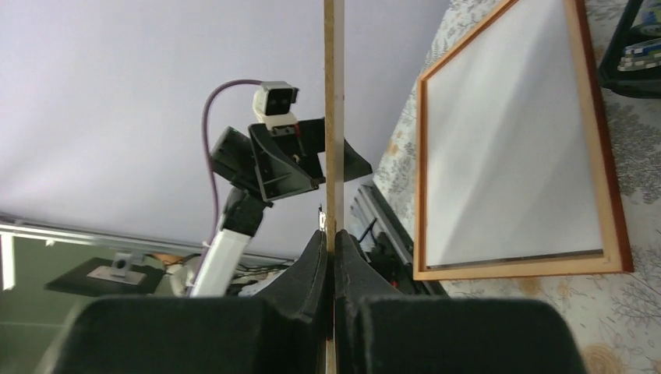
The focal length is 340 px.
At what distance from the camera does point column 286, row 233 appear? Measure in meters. 0.983
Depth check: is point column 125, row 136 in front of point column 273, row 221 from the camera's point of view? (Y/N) Y.
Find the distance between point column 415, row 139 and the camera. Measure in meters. 0.739
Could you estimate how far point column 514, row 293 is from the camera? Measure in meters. 0.434
